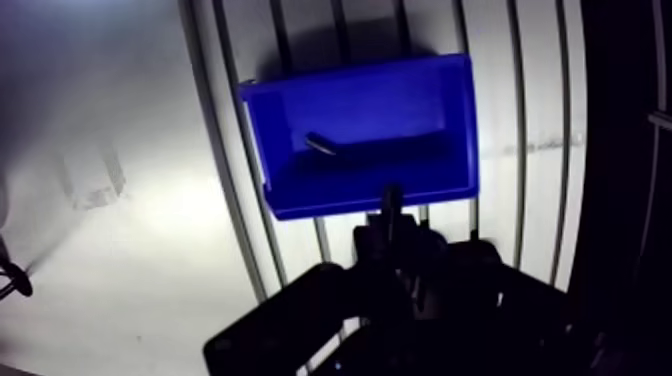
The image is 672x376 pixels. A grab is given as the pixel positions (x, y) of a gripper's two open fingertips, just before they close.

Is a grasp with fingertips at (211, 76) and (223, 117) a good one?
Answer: No

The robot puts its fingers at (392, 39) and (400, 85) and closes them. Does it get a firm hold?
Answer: Yes

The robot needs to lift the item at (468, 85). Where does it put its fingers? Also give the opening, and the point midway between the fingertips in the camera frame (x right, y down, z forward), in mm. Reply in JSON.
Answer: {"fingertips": [[378, 147], [386, 213]], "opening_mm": 56, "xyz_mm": [48, -8, 300]}

